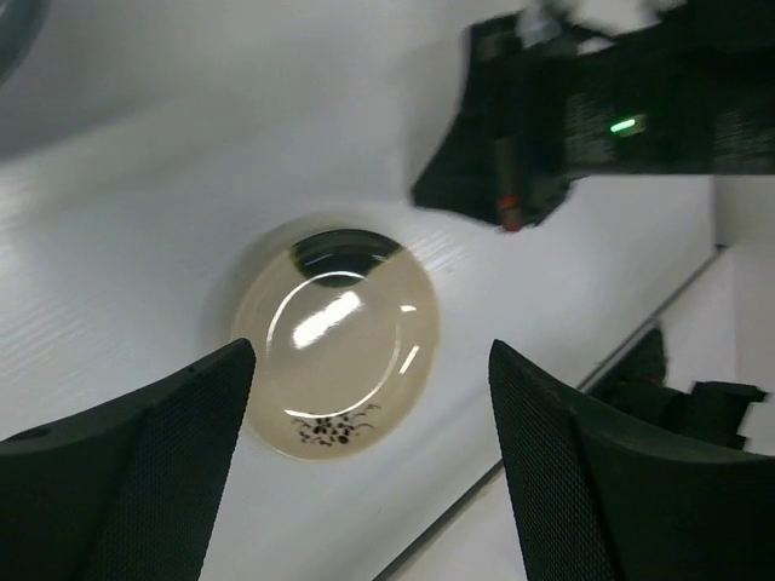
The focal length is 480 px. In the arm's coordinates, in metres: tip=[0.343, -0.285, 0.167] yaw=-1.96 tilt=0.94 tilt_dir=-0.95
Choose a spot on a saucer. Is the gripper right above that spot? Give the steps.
Saucer: at (337, 317)
Going straight down, the gripper lands at: (223, 295)
Offset right in the image: about 0.073 m
Offset up in the image: about -0.020 m
Image right, in the arm's axes = (cos(yaw), sin(yaw)) = (cos(-1.96), sin(-1.96)) = (-0.379, -0.925)
Image up, in the arm's axes = (-sin(yaw), cos(yaw)) = (0.925, -0.379)
Move = offset right * image right + offset up * image up = 0.073 * (-0.379, -0.925) + (-0.020) * (0.925, -0.379) = (-0.046, -0.060) m
Goal = tip + move = (0.343, -0.285) + (-0.046, -0.060) = (0.297, -0.345) m
Distance to move = sqrt((-0.046)^2 + (-0.060)^2) = 0.076 m
Lined up (within 0.02 m)? 0.076 >= 0.02, so no
